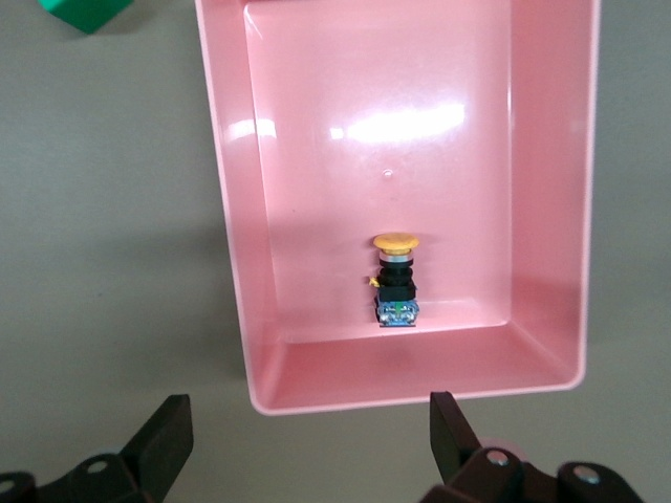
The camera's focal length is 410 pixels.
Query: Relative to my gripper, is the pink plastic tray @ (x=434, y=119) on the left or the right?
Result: To line up with the pink plastic tray @ (x=434, y=119), the gripper must shift right.
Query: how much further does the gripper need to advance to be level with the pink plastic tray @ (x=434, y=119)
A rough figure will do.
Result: The fingertips would draw even with the pink plastic tray @ (x=434, y=119) after a forward move of 20 cm.
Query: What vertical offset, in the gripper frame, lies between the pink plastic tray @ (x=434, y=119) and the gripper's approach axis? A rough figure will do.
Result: For the arm to point straight at the pink plastic tray @ (x=434, y=119), its up/down shift in the gripper's own frame is 15 cm up.
